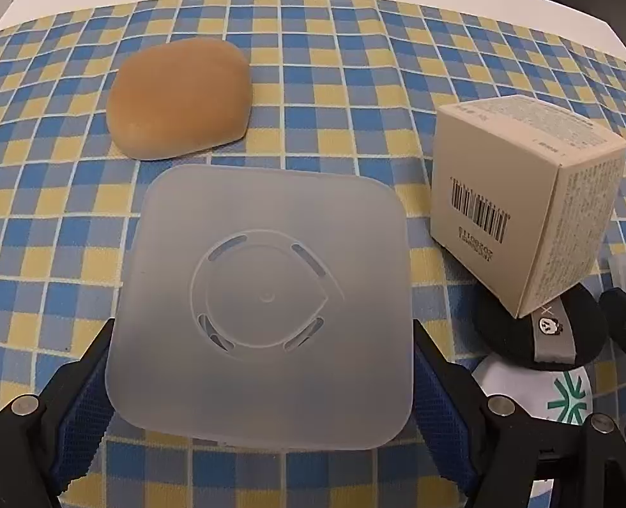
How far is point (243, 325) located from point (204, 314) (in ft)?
0.033

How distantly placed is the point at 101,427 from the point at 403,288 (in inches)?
3.29

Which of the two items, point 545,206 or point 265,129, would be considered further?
point 265,129

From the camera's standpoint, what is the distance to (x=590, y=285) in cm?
13.6

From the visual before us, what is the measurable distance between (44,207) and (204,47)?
0.093m

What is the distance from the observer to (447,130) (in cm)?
10.8

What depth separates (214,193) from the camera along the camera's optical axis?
102mm

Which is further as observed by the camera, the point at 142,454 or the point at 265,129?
the point at 265,129

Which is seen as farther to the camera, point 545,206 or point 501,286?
point 501,286

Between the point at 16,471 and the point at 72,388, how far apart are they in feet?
0.089

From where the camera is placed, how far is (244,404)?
8.4 cm

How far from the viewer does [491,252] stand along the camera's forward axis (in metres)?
0.106

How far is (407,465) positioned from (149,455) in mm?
78

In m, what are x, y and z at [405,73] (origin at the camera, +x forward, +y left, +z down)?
(0.168, -0.046, -0.084)

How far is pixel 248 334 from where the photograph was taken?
0.305 feet

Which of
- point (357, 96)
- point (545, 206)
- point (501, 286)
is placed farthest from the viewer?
point (357, 96)

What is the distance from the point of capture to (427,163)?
149mm

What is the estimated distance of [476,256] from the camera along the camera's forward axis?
113mm

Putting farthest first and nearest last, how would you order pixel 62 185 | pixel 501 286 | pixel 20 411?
pixel 62 185 → pixel 501 286 → pixel 20 411

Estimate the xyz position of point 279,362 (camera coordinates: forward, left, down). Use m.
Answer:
(0.091, 0.007, 0.026)

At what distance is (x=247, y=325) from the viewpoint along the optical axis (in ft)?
0.307

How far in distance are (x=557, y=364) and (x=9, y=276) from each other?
190 mm

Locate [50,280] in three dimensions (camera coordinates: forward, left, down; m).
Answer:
(0.115, 0.091, 0.011)
